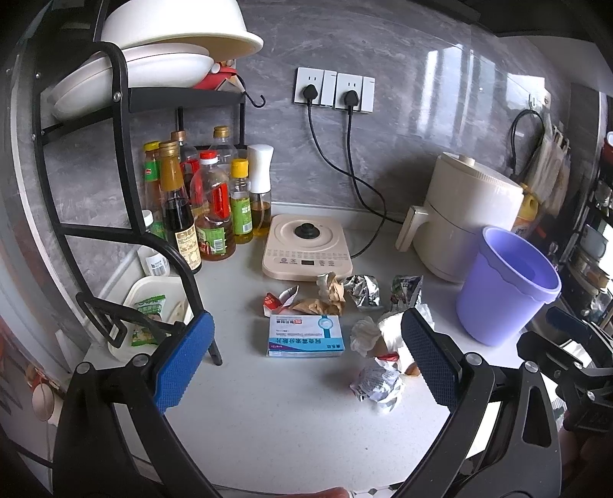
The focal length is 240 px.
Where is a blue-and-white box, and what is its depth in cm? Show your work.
Pixel: (294, 336)
Endpoints: (269, 335), (342, 336)
Size in the image = sqrt((342 - 269)**2 + (336 - 335)**2) = 73 px
Actual size ~ 10.1 cm
Depth = focal length * actual size / size in the image = 240 * 10.1 / 73 = 33.2 cm
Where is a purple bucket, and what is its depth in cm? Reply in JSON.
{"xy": [503, 305], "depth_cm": 26.1}
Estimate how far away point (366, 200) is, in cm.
58.9
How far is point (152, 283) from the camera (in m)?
0.366
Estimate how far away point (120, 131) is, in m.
0.113
